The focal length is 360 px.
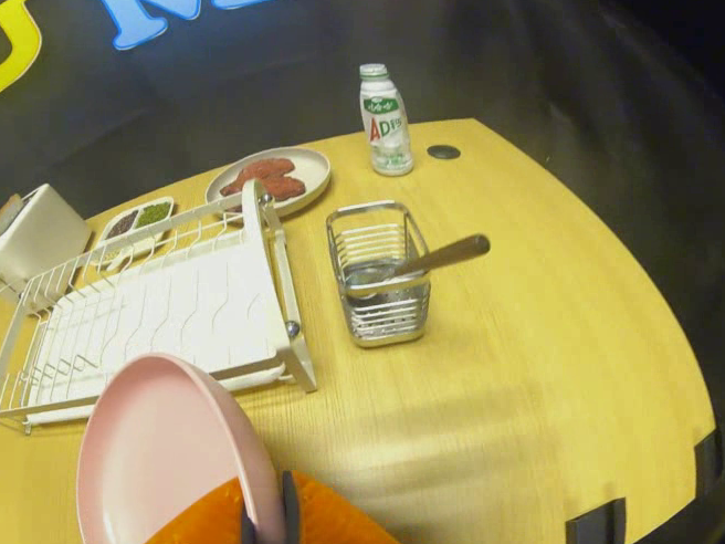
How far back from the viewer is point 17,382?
301 millimetres

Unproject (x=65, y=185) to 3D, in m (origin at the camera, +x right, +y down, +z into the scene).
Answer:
(-0.598, -0.253, 0.562)

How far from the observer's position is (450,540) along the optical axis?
0.576 ft

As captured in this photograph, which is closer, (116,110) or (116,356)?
(116,356)

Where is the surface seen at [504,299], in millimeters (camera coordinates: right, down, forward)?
(136, 23, 327)

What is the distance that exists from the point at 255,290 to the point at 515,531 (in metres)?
0.350

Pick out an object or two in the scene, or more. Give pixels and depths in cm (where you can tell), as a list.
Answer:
- metal wire basket (379, 274)
- dark round cap (442, 153): 54.5 cm
- pink plate (157, 452)
- spoon (428, 261): 23.3 cm
- small white bottle (385, 121): 43.3 cm
- white wire dish rack (153, 320)

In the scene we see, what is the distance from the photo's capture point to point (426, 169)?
20.13 inches

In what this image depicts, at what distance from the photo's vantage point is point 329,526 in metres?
0.083

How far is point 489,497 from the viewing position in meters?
0.197

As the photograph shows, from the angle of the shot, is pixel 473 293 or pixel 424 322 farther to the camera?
pixel 473 293

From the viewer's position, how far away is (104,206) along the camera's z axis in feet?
2.082

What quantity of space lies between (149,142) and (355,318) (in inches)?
23.26

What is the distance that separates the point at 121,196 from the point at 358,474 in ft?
2.446

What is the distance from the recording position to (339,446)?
9.45 inches

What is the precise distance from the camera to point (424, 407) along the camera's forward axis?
257 millimetres

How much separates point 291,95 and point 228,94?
0.112m
